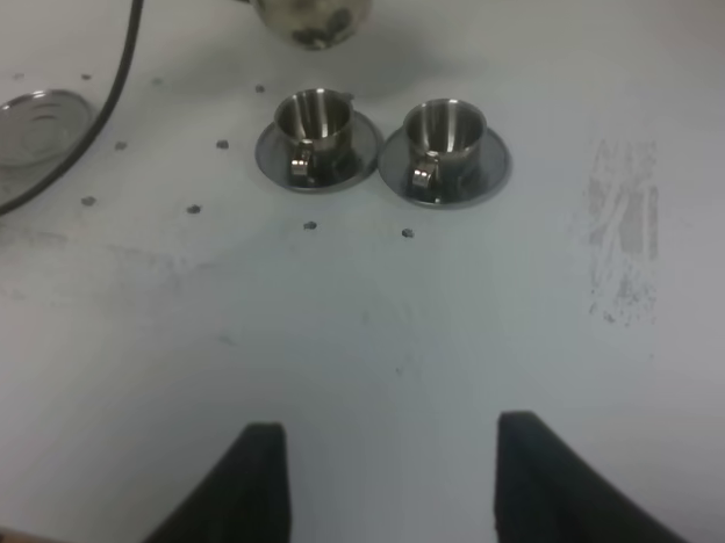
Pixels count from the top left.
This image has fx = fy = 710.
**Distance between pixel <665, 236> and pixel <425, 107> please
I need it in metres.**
0.184 m.

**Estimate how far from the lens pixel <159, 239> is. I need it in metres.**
0.496 m.

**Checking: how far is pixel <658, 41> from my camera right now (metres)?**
0.607 m.

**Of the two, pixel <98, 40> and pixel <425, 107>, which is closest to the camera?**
Pixel <425, 107>.

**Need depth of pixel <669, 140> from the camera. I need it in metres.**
0.526 m.

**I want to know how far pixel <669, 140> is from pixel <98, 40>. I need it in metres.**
0.507 m.

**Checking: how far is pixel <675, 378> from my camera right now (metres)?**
0.400 m.

